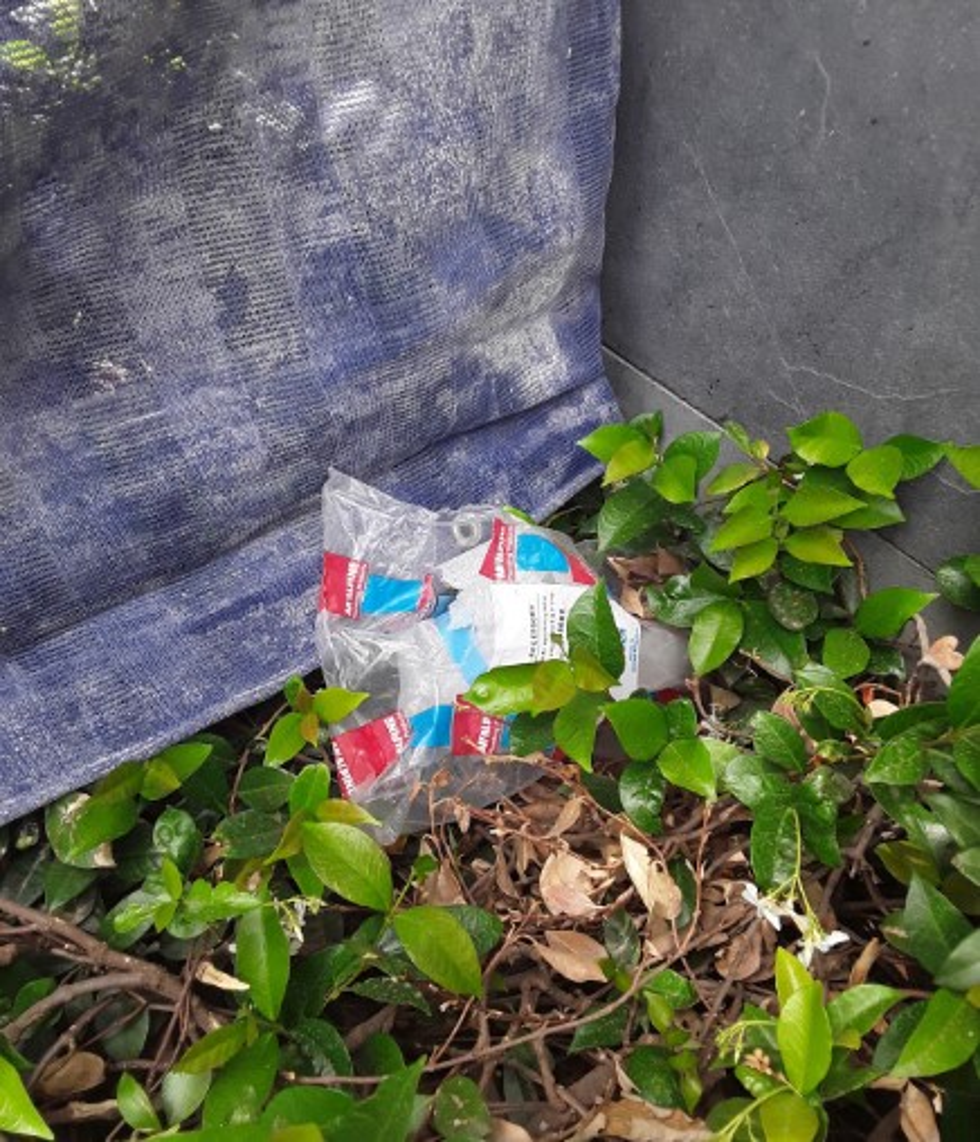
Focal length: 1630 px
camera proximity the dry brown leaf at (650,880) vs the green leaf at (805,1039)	green leaf
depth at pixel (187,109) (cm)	76.5
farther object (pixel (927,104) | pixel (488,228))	pixel (488,228)
